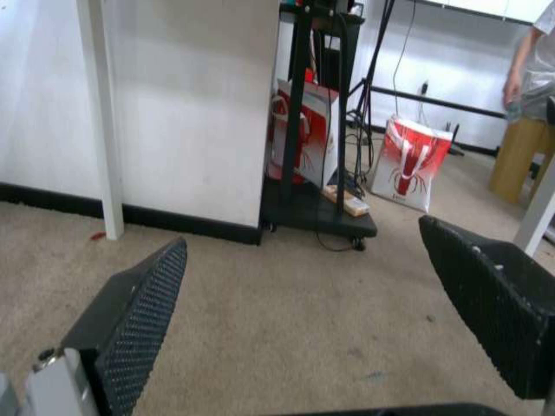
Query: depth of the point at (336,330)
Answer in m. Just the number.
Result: 0.704
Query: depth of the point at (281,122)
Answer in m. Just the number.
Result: 1.033
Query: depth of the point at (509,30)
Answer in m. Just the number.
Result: 2.556
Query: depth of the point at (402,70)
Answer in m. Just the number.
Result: 2.686
